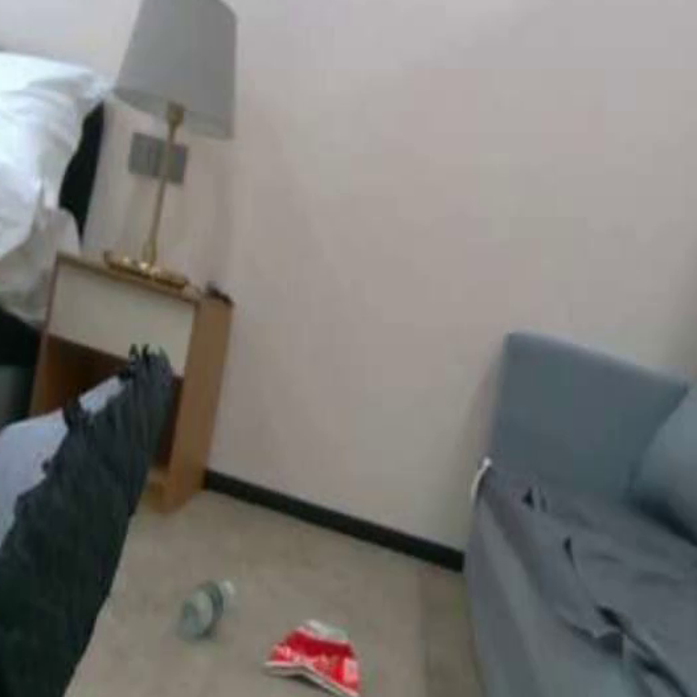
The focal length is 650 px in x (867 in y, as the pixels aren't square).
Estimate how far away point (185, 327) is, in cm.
167.6
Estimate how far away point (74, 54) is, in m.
2.031
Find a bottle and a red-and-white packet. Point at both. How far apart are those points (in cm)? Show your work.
Bottle: at (204, 609), depth ≈ 116.3 cm
Red-and-white packet: at (318, 655), depth ≈ 116.3 cm
Difference in the image plane ≈ 21.5 cm
Depth difference = 116.3 - 116.3 = 0.0 cm
Straight-line distance = √(difference in the image plane² + depth difference²) = √(21.5² + 0.0²) = 21.5 cm
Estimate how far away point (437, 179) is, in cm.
199.2
